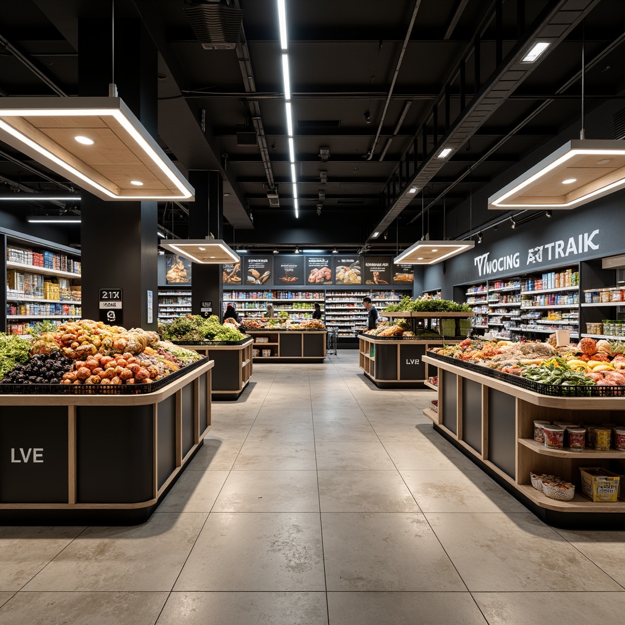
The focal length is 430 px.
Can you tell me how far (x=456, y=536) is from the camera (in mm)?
2867

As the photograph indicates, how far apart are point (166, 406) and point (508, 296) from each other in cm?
991

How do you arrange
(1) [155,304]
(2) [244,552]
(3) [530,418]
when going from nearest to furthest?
(2) [244,552]
(3) [530,418]
(1) [155,304]

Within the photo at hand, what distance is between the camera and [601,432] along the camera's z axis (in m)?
3.11

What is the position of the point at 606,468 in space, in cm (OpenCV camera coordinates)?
(221, 117, 325)

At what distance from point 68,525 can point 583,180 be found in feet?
16.6

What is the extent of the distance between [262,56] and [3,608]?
6.26 metres

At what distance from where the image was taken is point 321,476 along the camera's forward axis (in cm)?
394

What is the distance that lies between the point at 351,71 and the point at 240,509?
5.90m

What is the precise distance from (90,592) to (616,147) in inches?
177

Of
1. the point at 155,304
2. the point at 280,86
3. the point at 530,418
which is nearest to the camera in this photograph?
the point at 530,418

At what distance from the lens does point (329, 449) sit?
4.74m

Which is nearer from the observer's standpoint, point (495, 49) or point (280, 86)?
point (495, 49)

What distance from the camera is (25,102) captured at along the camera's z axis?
2459 millimetres

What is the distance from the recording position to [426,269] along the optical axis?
17500mm

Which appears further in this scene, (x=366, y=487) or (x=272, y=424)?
(x=272, y=424)

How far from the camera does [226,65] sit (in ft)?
19.9

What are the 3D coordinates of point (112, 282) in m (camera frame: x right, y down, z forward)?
(-2.22, -0.33, 4.81)

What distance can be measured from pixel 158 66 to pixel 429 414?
5535 millimetres

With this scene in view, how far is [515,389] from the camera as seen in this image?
333 centimetres

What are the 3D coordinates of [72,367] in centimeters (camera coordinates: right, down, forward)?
(-181, 41, 327)

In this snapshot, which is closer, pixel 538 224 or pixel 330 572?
pixel 330 572

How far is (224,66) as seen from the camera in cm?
609
